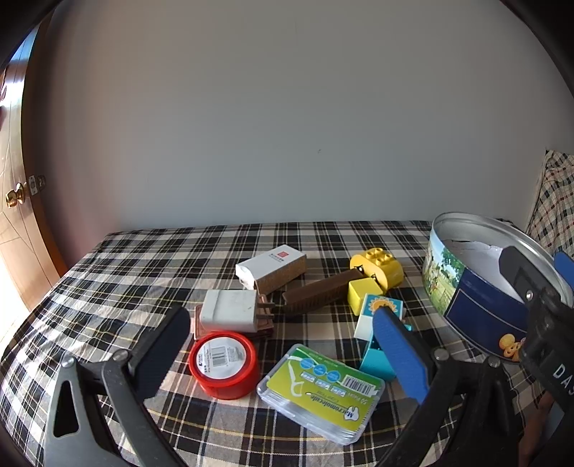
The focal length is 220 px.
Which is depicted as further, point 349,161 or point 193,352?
point 349,161

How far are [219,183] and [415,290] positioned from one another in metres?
0.354

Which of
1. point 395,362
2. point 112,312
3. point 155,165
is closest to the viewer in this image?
point 395,362

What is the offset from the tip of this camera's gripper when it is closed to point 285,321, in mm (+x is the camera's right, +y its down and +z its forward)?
(4, 39, 76)

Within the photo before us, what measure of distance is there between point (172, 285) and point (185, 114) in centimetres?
29.0

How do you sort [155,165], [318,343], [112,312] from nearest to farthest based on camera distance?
1. [318,343]
2. [112,312]
3. [155,165]

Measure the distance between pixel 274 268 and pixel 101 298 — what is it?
0.252 m

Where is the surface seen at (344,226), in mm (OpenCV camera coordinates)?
(115, -36, 384)

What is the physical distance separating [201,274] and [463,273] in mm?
305

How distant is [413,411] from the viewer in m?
0.108

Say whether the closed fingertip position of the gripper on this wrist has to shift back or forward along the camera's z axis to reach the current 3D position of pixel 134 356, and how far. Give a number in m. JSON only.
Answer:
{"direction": "back", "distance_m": 0.070}

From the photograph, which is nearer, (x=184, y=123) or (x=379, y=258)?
(x=379, y=258)

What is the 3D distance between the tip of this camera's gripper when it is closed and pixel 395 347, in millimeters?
72

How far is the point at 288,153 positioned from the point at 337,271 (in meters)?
0.212

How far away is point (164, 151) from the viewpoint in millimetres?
342

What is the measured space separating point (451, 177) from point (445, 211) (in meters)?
0.079

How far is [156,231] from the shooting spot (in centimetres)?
40.6

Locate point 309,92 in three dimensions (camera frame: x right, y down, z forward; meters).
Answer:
(0.047, -0.253, 0.298)

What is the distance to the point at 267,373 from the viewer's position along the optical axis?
0.156m

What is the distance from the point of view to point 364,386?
0.116 m

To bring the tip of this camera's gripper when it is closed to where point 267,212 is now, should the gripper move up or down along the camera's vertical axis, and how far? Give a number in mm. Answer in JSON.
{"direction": "up", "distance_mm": 95}

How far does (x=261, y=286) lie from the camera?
0.752ft

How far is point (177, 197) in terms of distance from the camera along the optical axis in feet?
1.259

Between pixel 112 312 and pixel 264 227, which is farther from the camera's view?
pixel 264 227

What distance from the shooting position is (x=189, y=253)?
326mm

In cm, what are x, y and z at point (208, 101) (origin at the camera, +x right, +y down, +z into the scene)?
(-12.4, -24.8, 30.3)

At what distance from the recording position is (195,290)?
0.250 meters
